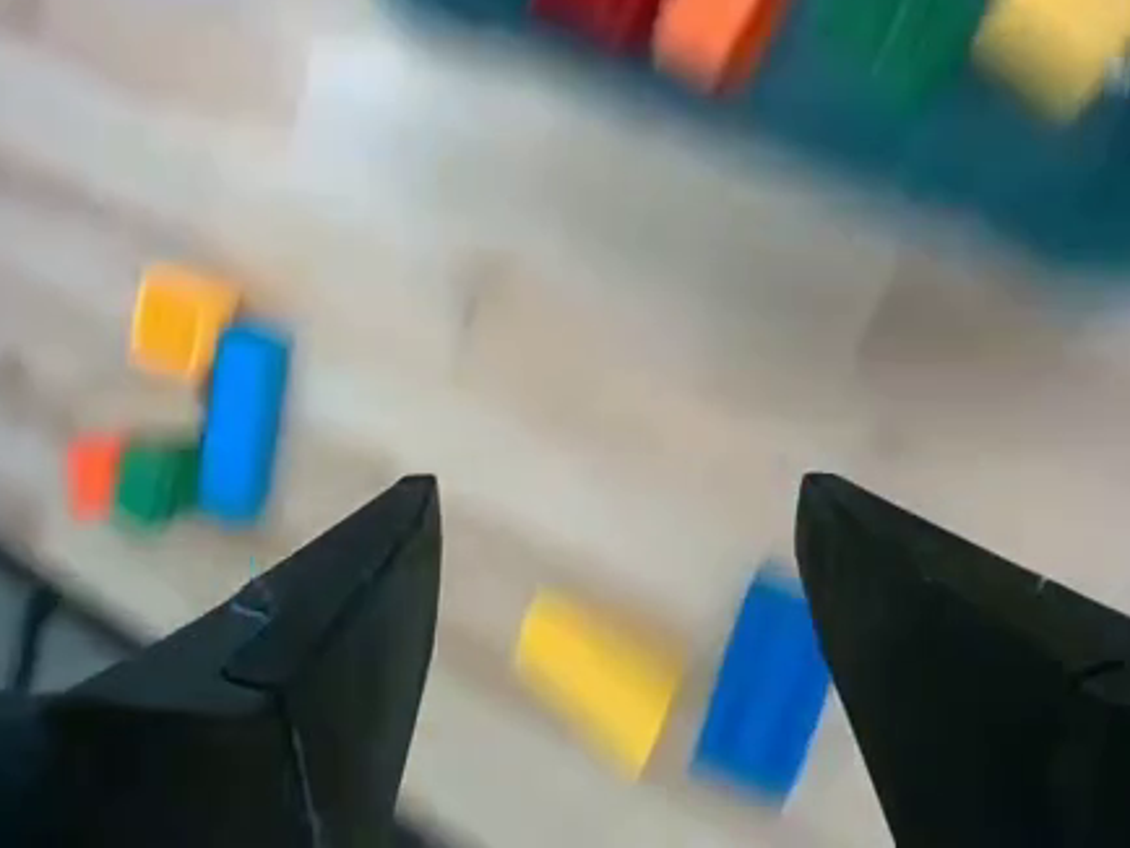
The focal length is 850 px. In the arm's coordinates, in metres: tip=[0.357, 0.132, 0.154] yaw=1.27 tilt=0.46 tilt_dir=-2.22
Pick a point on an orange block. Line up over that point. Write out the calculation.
Orange block: at (727, 1)
Going straight down, the gripper lands at: (820, 334)
Error right in the picture ~ -0.025 m
Error up in the picture ~ 0.090 m
Picture right, in the arm's axes = (cos(yaw), sin(yaw)) = (cos(1.27), sin(1.27)) = (0.296, 0.955)
Picture up, in the arm's axes = (-sin(yaw), cos(yaw)) = (-0.955, 0.296)
Move = error right * picture right + error up * picture up = -0.025 * (0.296, 0.955) + 0.090 * (-0.955, 0.296) = (-0.093, 0.003) m
Goal = tip + move = (0.357, 0.132) + (-0.093, 0.003) = (0.264, 0.135) m
Distance to move = sqrt((-0.093)**2 + 0.003**2) = 0.093 m
Lined up before moving (within 0.02 m)? 0.093 >= 0.02, so no
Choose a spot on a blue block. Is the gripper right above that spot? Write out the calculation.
Blue block: at (774, 675)
Going straight down, the gripper lands at: (820, 334)
Error right in the picture ~ -0.003 m
Error up in the picture ~ -0.101 m
Picture right, in the arm's axes = (cos(yaw), sin(yaw)) = (cos(1.27), sin(1.27)) = (0.296, 0.955)
Picture up, in the arm's axes = (-sin(yaw), cos(yaw)) = (-0.955, 0.296)
Move = error right * picture right + error up * picture up = -0.003 * (0.296, 0.955) + (-0.101) * (-0.955, 0.296) = (0.096, -0.033) m
Goal = tip + move = (0.357, 0.132) + (0.096, -0.033) = (0.453, 0.099) m
Distance to move = sqrt(0.096**2 + (-0.033)**2) = 0.102 m
Lined up (within 0.02 m)? 0.102 >= 0.02, so no
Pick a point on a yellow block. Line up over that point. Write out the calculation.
Yellow block: at (605, 677)
Going straight down, the gripper lands at: (820, 334)
Error right in the picture ~ -0.058 m
Error up in the picture ~ -0.116 m
Picture right, in the arm's axes = (cos(yaw), sin(yaw)) = (cos(1.27), sin(1.27)) = (0.296, 0.955)
Picture up, in the arm's axes = (-sin(yaw), cos(yaw)) = (-0.955, 0.296)
Move = error right * picture right + error up * picture up = -0.058 * (0.296, 0.955) + (-0.116) * (-0.955, 0.296) = (0.094, -0.090) m
Goal = tip + move = (0.357, 0.132) + (0.094, -0.090) = (0.451, 0.042) m
Distance to move = sqrt(0.094**2 + (-0.090)**2) = 0.130 m
Lined up before moving (within 0.02 m)? 0.130 >= 0.02, so no
